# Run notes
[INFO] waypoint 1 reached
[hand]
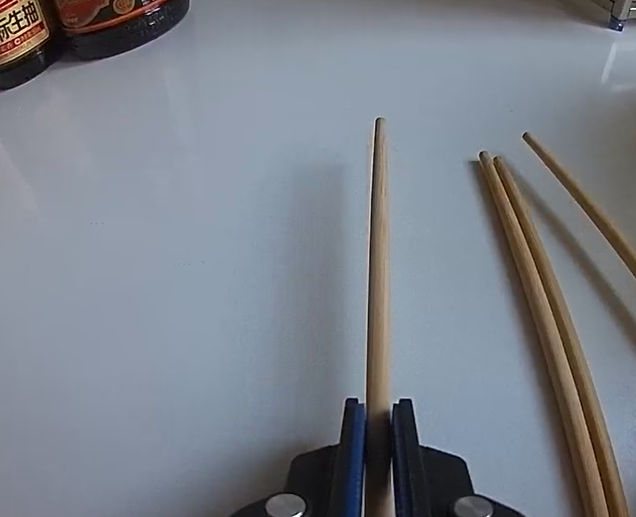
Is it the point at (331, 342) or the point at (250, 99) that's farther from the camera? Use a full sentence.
Depth comparison of the point at (331, 342) and the point at (250, 99): the farther is the point at (250, 99).

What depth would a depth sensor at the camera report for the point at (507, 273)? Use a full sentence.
Seen from the camera, the point at (507, 273) lies at a depth of 16.9 cm.

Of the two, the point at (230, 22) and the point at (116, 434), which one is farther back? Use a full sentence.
Of the point at (230, 22) and the point at (116, 434), the more distant from the viewpoint is the point at (230, 22).

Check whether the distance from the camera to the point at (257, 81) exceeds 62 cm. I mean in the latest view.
nope

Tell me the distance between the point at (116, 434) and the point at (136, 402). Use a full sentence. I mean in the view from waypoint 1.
The distance of the point at (116, 434) from the point at (136, 402) is about 1.3 cm.

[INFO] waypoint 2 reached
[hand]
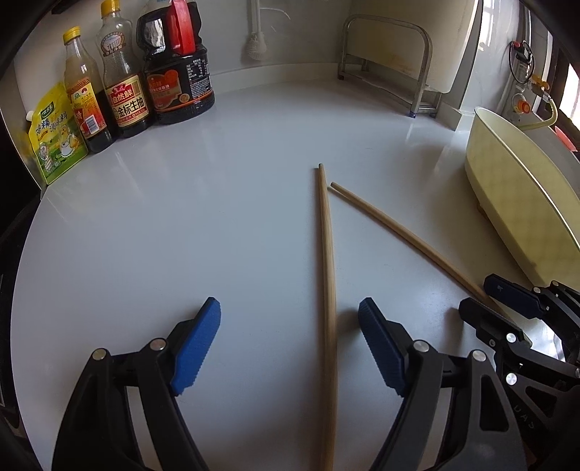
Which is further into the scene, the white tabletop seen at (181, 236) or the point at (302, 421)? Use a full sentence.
Of the white tabletop seen at (181, 236) and the point at (302, 421), the more distant from the viewpoint is the white tabletop seen at (181, 236).

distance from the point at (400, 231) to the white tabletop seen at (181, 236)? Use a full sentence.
The point at (400, 231) and the white tabletop seen at (181, 236) sit about 16.3 cm from each other.

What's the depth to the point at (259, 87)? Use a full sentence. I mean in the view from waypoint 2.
The point at (259, 87) lies at roughly 34.1 cm from the camera.

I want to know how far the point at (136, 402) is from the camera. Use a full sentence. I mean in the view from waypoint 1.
The point at (136, 402) has a depth from the camera of 15.1 cm.

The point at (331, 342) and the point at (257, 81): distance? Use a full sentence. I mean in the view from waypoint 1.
A straight line from the point at (331, 342) to the point at (257, 81) would be 16.6 cm long.

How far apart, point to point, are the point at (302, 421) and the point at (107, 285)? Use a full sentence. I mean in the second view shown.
Measured point to point, the point at (302, 421) and the point at (107, 285) are 16.3 cm apart.

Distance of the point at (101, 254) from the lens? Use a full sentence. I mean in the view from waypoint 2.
Relative to the camera, the point at (101, 254) sits at a depth of 14.1 cm.

